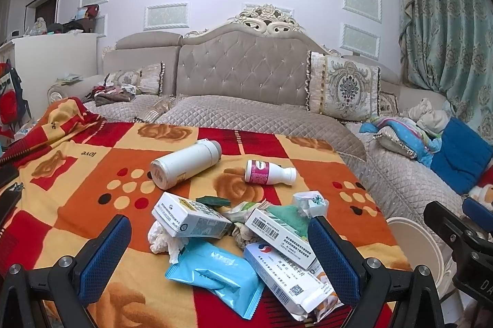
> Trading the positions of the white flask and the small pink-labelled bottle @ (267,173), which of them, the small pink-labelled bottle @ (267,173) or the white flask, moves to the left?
The small pink-labelled bottle.
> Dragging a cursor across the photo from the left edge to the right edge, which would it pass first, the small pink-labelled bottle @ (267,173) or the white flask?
The white flask.
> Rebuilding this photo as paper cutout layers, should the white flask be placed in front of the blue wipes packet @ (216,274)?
No.
